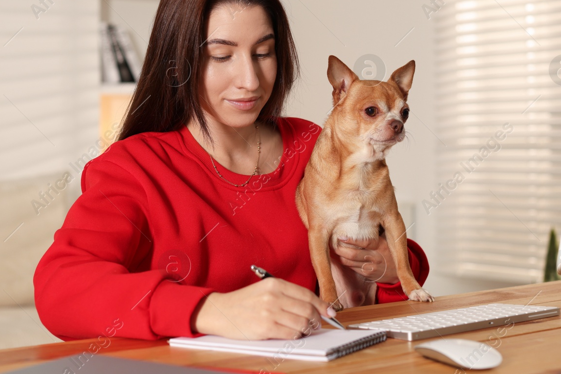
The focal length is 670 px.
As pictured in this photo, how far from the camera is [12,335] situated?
2776 millimetres

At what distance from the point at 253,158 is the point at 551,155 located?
5.84 feet

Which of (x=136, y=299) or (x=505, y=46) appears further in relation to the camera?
(x=505, y=46)

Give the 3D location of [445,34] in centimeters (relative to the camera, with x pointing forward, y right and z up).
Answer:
(336, 83, 77)

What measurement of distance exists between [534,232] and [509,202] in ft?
0.60

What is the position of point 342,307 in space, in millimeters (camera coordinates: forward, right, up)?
(1462, 134, -263)

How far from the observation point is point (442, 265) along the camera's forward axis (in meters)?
3.45

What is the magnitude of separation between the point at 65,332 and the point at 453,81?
2605mm

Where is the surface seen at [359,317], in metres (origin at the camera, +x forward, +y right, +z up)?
(1.20, 0.14, -0.23)

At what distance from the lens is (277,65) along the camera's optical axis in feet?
5.40

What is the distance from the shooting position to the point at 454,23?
3300 mm

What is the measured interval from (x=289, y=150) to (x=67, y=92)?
2374mm

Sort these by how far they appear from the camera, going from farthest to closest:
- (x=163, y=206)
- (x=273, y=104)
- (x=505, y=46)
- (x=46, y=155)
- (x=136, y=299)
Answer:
(x=46, y=155)
(x=505, y=46)
(x=273, y=104)
(x=163, y=206)
(x=136, y=299)

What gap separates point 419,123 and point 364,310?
235 centimetres

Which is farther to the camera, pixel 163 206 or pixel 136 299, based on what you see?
pixel 163 206

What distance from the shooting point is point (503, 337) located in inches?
40.6

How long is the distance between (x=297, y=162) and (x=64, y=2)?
2.54 meters

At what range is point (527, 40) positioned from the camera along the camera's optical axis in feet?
9.93

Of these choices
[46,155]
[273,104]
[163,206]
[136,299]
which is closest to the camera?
[136,299]

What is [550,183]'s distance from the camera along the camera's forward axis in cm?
295

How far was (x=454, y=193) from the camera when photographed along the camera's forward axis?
335cm

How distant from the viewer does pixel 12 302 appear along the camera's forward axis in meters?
3.15

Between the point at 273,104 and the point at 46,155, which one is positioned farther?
the point at 46,155
